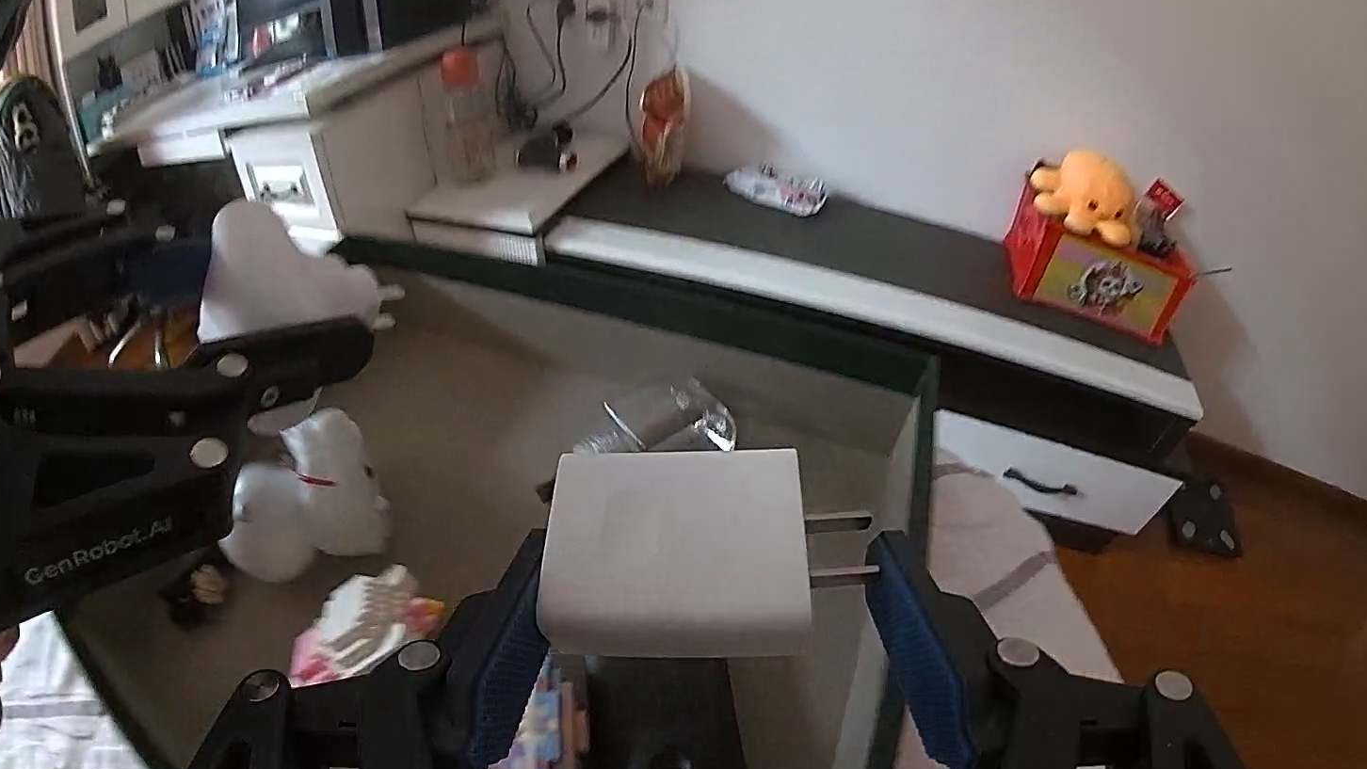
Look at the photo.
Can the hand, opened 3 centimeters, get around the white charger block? Nope
